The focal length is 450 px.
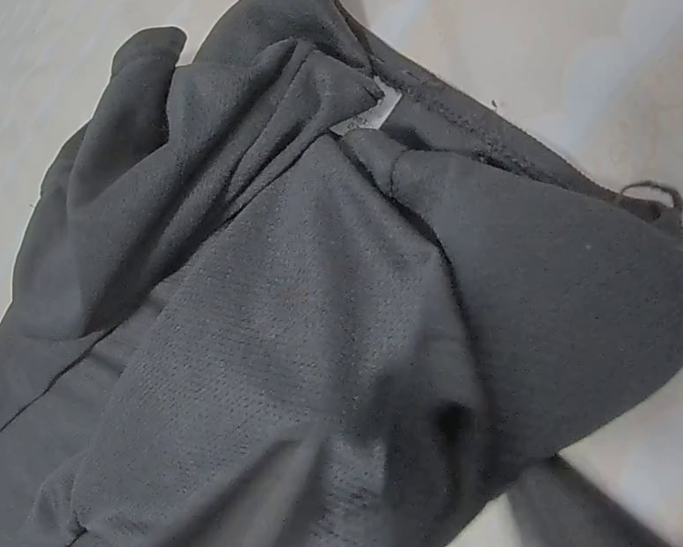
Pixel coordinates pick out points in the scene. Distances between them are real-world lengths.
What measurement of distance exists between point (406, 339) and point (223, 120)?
0.317 feet

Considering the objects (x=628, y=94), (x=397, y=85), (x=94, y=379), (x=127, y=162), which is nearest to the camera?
(x=628, y=94)

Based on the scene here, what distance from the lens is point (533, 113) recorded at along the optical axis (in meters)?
0.115

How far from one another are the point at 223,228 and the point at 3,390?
0.702 feet

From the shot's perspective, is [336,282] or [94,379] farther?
[94,379]

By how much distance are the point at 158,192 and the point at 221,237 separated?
3.0 cm

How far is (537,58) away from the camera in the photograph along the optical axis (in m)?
0.117

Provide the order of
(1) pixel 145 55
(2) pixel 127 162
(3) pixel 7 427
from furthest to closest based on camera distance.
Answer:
(3) pixel 7 427
(2) pixel 127 162
(1) pixel 145 55

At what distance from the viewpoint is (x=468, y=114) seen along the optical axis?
0.121 metres

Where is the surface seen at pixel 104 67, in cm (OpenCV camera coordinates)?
(-15.8, -12.7, 26.1)

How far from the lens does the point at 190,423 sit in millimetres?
162

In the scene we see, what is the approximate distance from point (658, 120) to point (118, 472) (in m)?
0.230

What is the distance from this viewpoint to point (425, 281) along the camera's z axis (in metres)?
0.137

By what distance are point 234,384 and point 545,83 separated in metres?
0.138

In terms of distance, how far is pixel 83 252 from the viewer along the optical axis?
0.187 metres

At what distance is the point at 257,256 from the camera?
0.553 feet

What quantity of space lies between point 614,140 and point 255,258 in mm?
126

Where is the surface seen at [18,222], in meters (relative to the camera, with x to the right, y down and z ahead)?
(-0.223, -0.027, 0.279)

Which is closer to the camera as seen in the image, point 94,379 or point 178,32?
point 178,32

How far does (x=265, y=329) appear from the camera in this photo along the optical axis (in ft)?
0.519

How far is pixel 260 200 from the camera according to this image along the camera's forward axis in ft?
0.569

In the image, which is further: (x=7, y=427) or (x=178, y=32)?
(x=7, y=427)

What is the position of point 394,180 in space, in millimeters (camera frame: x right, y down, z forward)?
(18, -31, 150)
